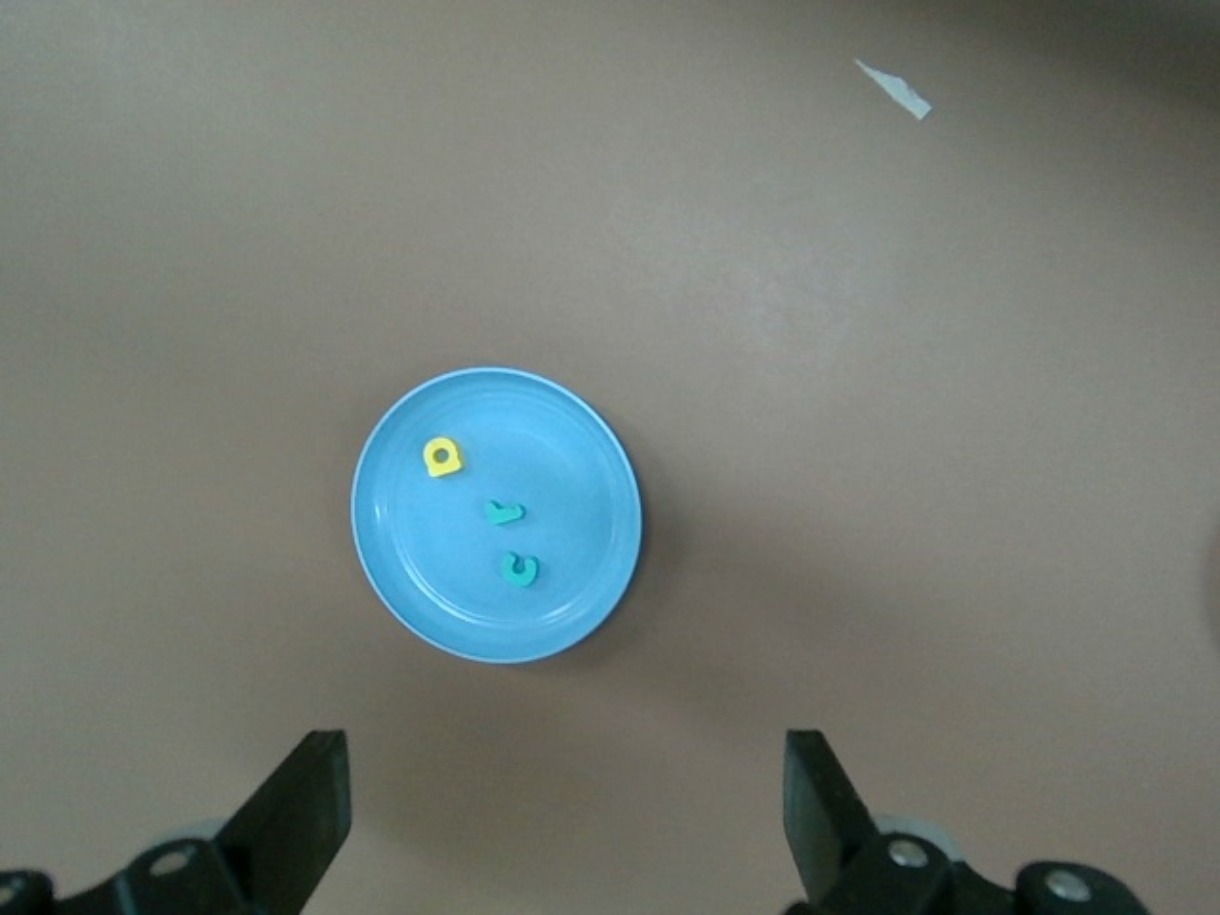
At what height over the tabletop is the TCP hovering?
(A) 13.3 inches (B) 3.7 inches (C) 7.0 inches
(A) 13.3 inches

